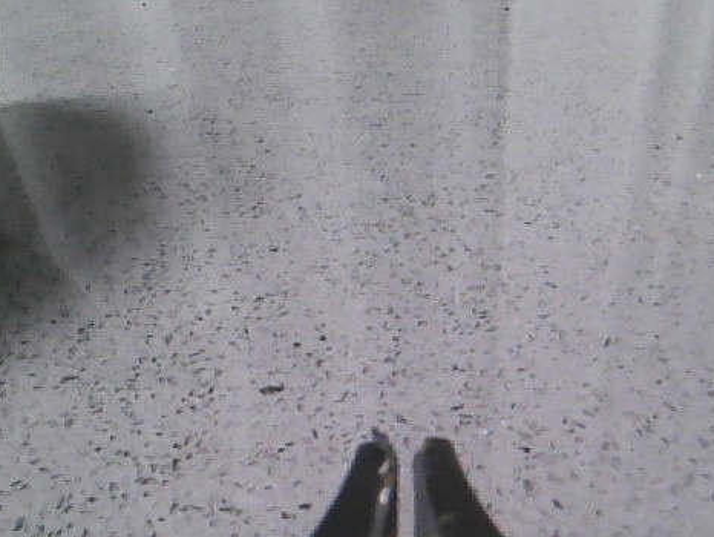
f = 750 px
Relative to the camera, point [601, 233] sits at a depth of 9.4 in.
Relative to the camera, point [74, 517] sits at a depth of 6.5 in.
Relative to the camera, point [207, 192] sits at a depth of 11.1 in.
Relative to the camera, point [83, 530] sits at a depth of 6.3 in.
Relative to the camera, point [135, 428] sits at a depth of 7.2 in.
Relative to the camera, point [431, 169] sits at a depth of 11.1 in.
